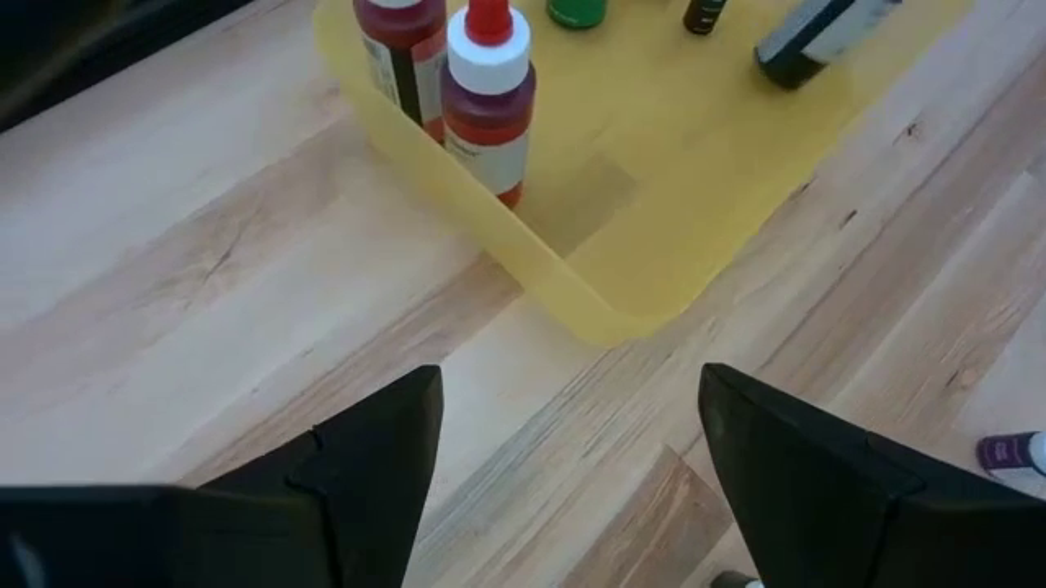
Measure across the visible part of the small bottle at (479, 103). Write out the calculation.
Real span ≈ 3.0 cm
Opposite edges: (443, 103), (531, 103)
Span in pixels = 531 - 443 = 88 px
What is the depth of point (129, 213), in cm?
24.1
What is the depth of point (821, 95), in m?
0.299
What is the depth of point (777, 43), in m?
0.276
